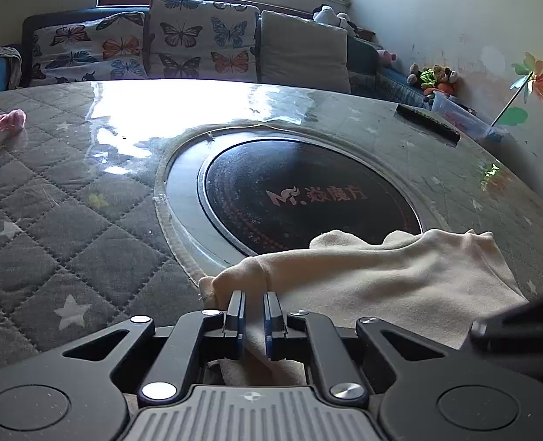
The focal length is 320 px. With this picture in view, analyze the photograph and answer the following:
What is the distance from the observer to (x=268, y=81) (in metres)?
1.765

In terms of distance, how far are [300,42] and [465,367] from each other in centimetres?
200.8

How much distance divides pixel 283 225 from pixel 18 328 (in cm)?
21.6

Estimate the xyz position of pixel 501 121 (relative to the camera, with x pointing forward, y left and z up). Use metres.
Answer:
(1.348, -1.249, 0.527)

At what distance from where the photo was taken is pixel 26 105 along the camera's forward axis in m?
0.347

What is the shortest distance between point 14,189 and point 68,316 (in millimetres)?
153

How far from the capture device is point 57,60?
1175 millimetres

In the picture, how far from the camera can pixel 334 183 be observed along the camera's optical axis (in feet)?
1.137

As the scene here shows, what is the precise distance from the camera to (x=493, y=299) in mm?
218

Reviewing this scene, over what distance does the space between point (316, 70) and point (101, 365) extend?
6.617 feet

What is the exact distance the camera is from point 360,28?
2.416 m

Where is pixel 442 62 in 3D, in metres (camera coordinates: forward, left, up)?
(1.769, -1.178, 1.069)

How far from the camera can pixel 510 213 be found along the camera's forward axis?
1.384 ft

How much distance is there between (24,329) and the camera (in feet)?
0.454

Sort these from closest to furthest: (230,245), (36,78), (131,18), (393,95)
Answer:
1. (230,245)
2. (36,78)
3. (131,18)
4. (393,95)

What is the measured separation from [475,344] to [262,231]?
0.591 feet

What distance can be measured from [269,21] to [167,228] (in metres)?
1.835

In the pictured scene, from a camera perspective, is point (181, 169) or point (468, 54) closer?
point (181, 169)

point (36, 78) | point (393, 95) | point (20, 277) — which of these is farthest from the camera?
point (393, 95)

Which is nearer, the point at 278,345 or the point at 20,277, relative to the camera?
the point at 278,345

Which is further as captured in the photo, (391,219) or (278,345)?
(391,219)

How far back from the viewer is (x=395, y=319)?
179 millimetres

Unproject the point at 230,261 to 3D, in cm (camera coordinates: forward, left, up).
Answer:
(22.8, 2.9, -2.9)
